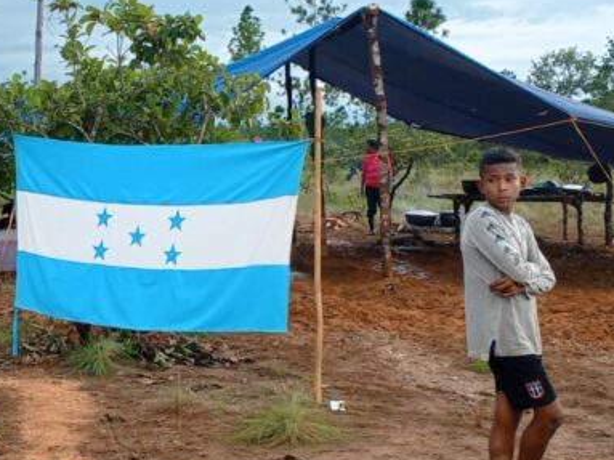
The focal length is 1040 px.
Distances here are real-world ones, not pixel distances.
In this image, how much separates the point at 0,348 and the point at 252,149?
279 cm

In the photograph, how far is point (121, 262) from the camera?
6.14 metres

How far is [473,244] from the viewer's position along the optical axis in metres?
4.01

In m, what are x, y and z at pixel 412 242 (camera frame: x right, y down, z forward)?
(1.47, 0.19, 15.27)

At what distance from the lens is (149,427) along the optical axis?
5.62 meters

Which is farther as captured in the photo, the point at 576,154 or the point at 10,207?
the point at 576,154

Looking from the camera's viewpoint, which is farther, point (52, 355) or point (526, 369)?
point (52, 355)

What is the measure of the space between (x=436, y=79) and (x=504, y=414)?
9.41 meters

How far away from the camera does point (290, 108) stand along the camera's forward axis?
1373 cm

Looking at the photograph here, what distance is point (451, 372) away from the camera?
7.60 metres

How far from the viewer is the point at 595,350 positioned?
874 cm

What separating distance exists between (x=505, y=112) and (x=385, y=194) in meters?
2.28

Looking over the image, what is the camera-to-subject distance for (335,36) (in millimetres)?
12455

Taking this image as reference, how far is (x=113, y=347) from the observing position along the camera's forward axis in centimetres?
719

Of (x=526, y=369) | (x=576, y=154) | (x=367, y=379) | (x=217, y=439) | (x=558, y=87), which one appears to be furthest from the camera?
(x=558, y=87)

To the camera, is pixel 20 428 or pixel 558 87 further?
pixel 558 87

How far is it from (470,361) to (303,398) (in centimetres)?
222

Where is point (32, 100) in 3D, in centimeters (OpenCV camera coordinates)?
(-196, -93, 732)

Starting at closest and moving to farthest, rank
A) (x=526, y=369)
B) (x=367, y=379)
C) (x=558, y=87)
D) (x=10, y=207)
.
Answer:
(x=526, y=369)
(x=367, y=379)
(x=10, y=207)
(x=558, y=87)

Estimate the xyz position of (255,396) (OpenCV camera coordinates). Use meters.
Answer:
(-0.32, 1.02, 6.42)

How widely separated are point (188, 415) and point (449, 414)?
60.6 inches

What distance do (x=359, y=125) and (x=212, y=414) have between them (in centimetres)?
2316

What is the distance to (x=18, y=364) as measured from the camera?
711 cm
